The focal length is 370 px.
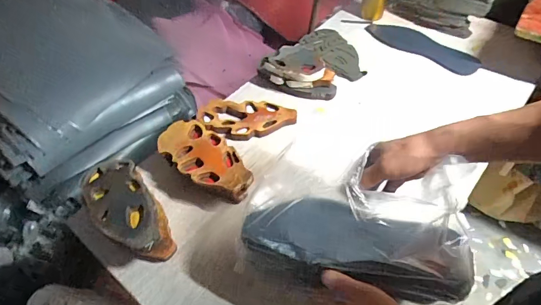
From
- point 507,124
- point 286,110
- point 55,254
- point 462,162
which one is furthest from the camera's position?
point 55,254

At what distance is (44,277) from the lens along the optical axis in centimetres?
125.7

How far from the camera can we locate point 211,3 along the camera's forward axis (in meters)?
2.406

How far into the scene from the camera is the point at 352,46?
3.511 ft

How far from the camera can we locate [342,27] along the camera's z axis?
3.811 feet

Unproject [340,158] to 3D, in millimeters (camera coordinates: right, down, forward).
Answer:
(182, 15, 964)

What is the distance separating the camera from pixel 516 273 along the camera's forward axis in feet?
4.521

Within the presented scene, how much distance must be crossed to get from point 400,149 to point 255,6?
241.9 cm

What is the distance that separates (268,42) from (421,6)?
1.153 metres

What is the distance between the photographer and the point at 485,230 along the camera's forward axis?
150.2cm

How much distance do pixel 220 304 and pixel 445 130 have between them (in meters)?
0.442

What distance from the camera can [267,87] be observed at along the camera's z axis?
97.1 centimetres

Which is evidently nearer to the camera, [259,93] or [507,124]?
[507,124]

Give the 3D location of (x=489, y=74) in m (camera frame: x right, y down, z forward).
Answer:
(0.568, -0.201, 0.961)

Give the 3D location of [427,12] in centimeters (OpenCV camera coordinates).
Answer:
(46.8, -41.5, 110.4)

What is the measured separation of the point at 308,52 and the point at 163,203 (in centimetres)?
55.5

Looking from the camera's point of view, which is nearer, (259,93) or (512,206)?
(259,93)

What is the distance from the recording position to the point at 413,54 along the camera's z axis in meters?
1.055

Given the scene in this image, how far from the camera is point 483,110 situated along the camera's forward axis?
0.988 meters

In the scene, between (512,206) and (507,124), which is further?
(512,206)

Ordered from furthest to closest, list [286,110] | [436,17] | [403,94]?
1. [436,17]
2. [403,94]
3. [286,110]

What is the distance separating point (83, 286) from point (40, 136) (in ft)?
1.798

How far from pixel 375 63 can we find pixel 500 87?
1.055 feet
